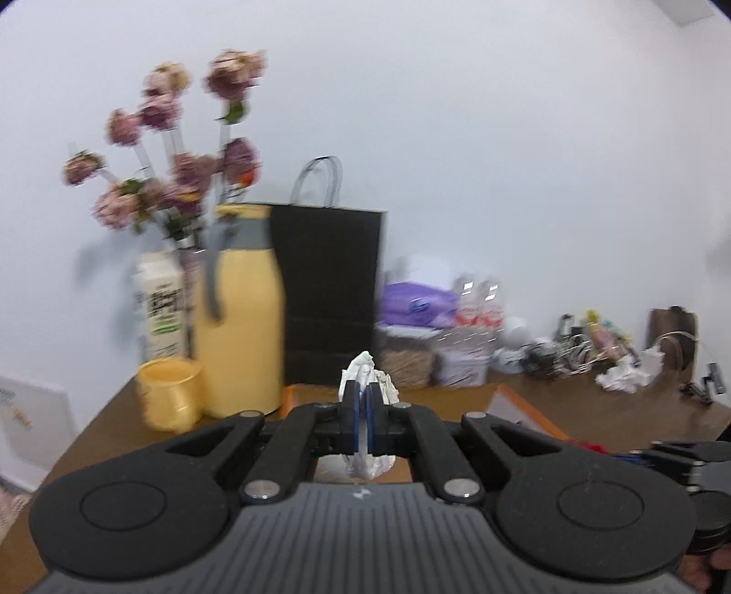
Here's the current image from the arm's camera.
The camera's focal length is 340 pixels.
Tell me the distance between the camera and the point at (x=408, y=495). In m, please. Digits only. 0.058
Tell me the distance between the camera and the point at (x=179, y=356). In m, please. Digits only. 0.534
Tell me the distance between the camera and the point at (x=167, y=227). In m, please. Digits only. 0.513
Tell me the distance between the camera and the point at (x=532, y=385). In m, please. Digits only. 0.685
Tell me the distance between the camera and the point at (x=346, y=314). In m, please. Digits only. 0.614
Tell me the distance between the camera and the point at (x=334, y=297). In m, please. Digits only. 0.607
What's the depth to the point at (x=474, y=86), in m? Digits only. 0.653
